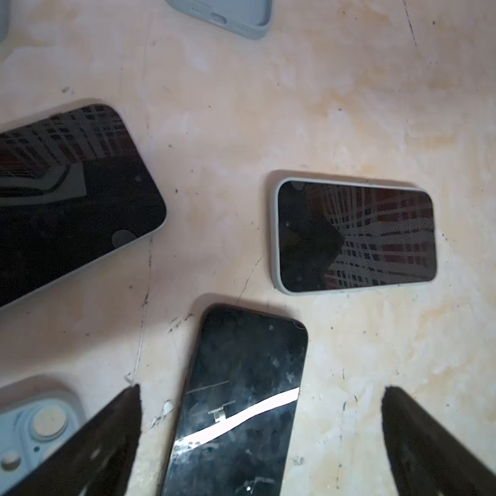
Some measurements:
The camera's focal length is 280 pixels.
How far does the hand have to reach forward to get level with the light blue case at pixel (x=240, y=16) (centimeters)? I'd say 17.7cm.
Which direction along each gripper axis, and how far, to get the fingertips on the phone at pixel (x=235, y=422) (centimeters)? The gripper should go 1.4cm left, 7.1cm down and 4.1cm forward.
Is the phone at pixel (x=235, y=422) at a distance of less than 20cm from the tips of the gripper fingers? Yes.
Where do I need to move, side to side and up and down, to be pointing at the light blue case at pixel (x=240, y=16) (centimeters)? Go 1.2cm left and 13.3cm up.
